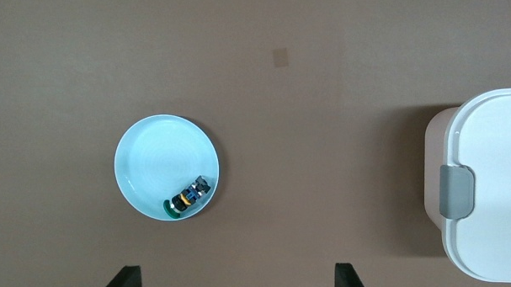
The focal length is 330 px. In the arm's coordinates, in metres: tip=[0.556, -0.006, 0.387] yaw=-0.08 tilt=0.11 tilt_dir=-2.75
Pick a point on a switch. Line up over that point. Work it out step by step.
Switch: pixel (185, 197)
Going straight down, the gripper lands at: (277, 151)
Error right in the image: about -0.150 m
Error up in the image: about -0.070 m
Image right, in the arm's axes = (cos(yaw), sin(yaw)) = (cos(-0.08), sin(-0.08)) = (0.997, -0.080)
Image up, in the arm's axes = (-sin(yaw), cos(yaw)) = (0.080, 0.997)
Move = error right * image right + error up * image up = -0.150 * (0.997, -0.080) + (-0.070) * (0.080, 0.997) = (-0.155, -0.058) m
New position = tip + move = (0.556, -0.006) + (-0.155, -0.058) = (0.401, -0.064) m
Length of the move = sqrt((-0.155)^2 + (-0.058)^2) = 0.165 m
Already lined up (within 0.02 m)? 0.165 >= 0.02, so no
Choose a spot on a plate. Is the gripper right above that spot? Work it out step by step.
Plate: pixel (157, 164)
Going straight down, the gripper lands at: (277, 151)
Error right in the image: about -0.212 m
Error up in the image: about -0.024 m
Image right, in the arm's axes = (cos(yaw), sin(yaw)) = (cos(-0.08), sin(-0.08)) = (0.997, -0.080)
Image up, in the arm's axes = (-sin(yaw), cos(yaw)) = (0.080, 0.997)
Move = error right * image right + error up * image up = -0.212 * (0.997, -0.080) + (-0.024) * (0.080, 0.997) = (-0.213, -0.007) m
New position = tip + move = (0.556, -0.006) + (-0.213, -0.007) = (0.343, -0.013) m
Length of the move = sqrt((-0.213)^2 + (-0.007)^2) = 0.213 m
Lined up (within 0.02 m)? 0.213 >= 0.02, so no
